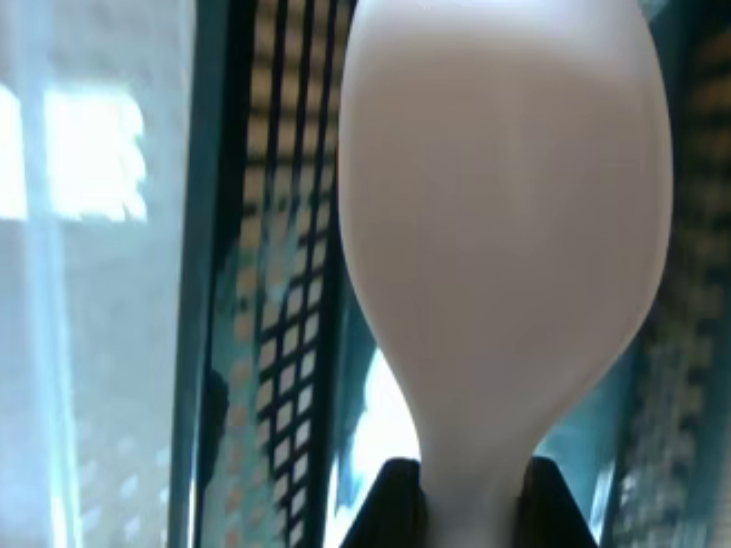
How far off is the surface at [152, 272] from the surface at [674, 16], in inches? Straight line: 7.8 in.
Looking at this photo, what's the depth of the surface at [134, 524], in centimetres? 29.6 cm from the camera.
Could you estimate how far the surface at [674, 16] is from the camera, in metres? 0.210 m.
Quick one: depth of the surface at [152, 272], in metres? It's about 0.274 m away.
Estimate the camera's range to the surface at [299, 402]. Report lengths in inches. It's 9.0 in away.
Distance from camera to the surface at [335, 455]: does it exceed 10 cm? yes
